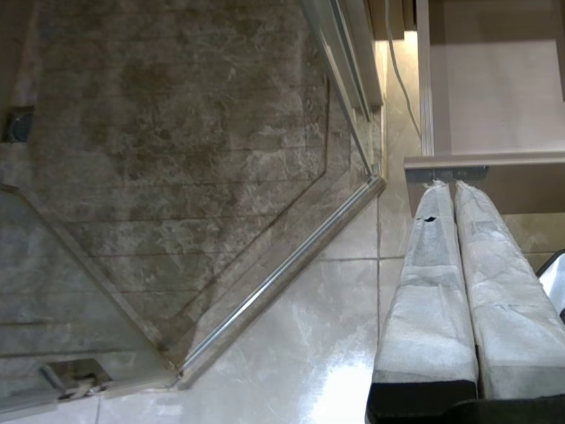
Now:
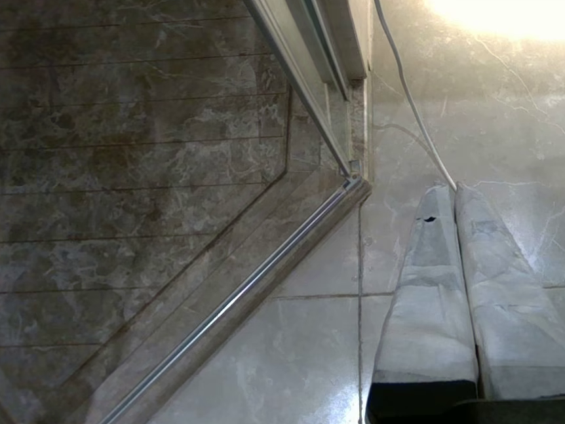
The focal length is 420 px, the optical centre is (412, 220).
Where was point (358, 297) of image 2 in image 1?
[377, 260]
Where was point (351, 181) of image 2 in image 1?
[373, 178]
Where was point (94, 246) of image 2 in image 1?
[190, 223]
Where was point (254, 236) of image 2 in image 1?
[304, 217]
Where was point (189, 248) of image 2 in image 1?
[258, 225]
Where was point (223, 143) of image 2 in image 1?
[279, 150]
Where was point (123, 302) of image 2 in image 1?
[213, 262]
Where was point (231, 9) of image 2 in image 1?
[282, 52]
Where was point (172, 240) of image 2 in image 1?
[245, 219]
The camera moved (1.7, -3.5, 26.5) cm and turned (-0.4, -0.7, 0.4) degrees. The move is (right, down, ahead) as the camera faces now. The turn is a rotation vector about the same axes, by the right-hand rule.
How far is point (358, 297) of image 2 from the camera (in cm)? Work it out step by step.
In image 1: (377, 260)
Lens distortion: small
Corrected for the turn = (377, 260) rotated by (0.4, 0.7, -0.4) degrees = (382, 257)
Shift in y = 257 − 297 = -40 px
Pixels from centre = 257 − 220 = 37 px
Depth = (focal length × move down − pixels from centre × move ahead) ÷ shift = (420 × (-3.5) − 37 × 26.5) ÷ (-40) = (-1470 − 980.5) ÷ (-40) = -2450.5 ÷ (-40) = 61.3 cm
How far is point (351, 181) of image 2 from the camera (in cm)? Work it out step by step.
In image 1: (373, 178)
Lens distortion: small
Corrected for the turn = (373, 178) rotated by (0.4, 0.7, -0.4) degrees = (378, 175)
Shift in x = 378 − 351 = 27 px
Pixels from centre = 378 − 412 = -34 px
Depth = (focal length × move right − pixels from centre × move ahead) ÷ shift = (420 × 1.7 − (-34) × 26.5) ÷ 27 = (714 − (-901)) ÷ 27 = 1615 ÷ 27 = 59.8 cm
